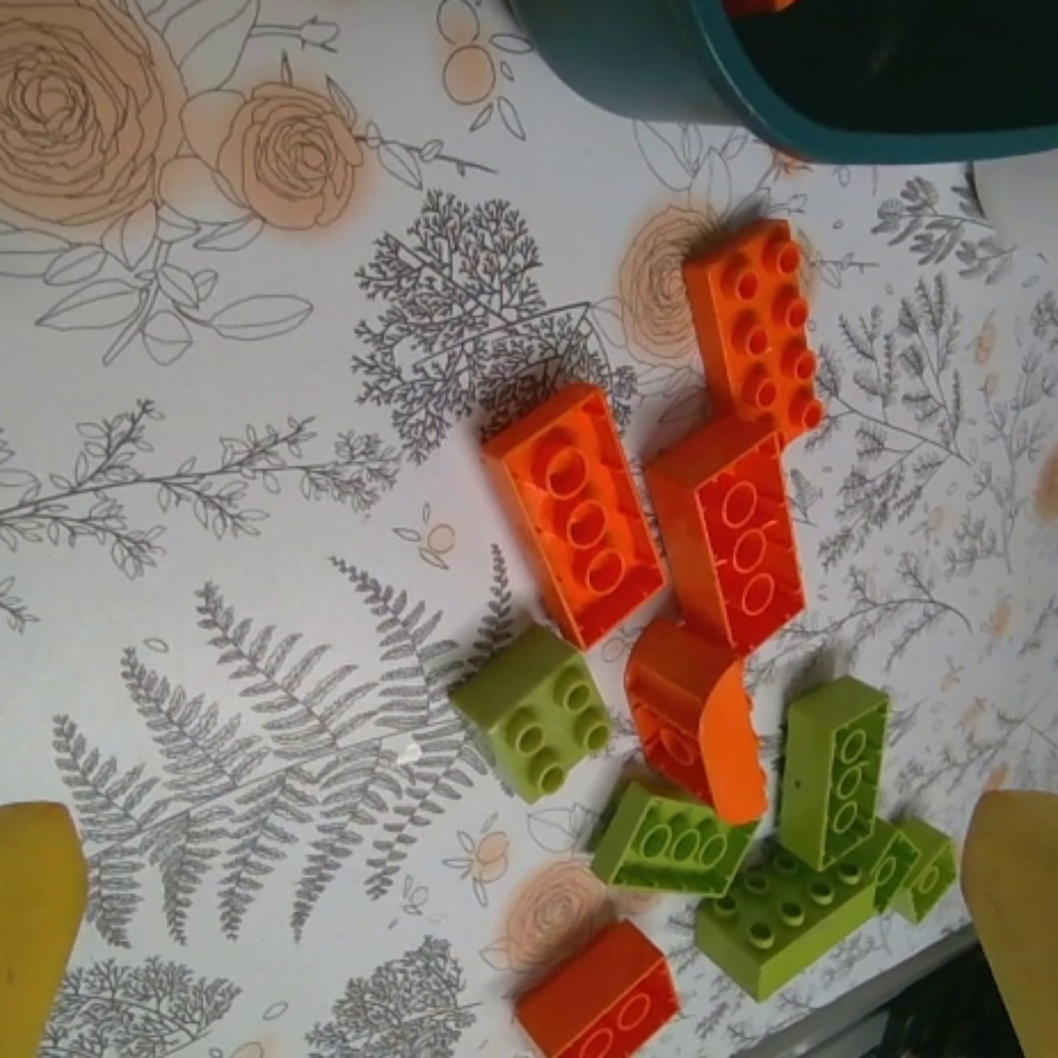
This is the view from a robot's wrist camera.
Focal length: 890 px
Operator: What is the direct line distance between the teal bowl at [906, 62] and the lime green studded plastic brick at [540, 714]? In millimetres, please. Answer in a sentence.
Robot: The teal bowl at [906, 62] and the lime green studded plastic brick at [540, 714] are 198 mm apart.
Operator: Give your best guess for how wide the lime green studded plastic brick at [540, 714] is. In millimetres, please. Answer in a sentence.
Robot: The width across the lime green studded plastic brick at [540, 714] works out to 31 mm.
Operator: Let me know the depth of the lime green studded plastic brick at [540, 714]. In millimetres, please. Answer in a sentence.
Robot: In camera coordinates, the lime green studded plastic brick at [540, 714] has a depth of 223 mm.
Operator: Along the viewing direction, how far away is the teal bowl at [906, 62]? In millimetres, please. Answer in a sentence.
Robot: The teal bowl at [906, 62] has a depth from the camera of 236 mm.
